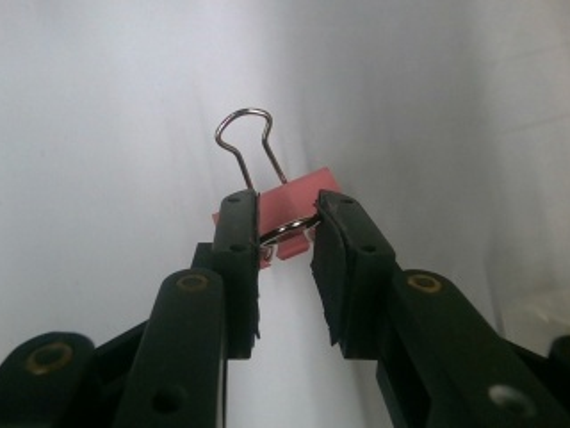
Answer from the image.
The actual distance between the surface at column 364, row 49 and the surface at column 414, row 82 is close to 27 millimeters.
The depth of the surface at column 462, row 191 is 180 millimeters.
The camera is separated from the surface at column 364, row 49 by 176 millimeters.
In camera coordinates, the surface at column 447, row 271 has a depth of 181 millimeters.
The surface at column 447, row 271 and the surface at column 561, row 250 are 52 millimeters apart.
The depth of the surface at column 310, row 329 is 178 millimeters.
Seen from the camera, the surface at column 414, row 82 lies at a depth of 178 millimeters.
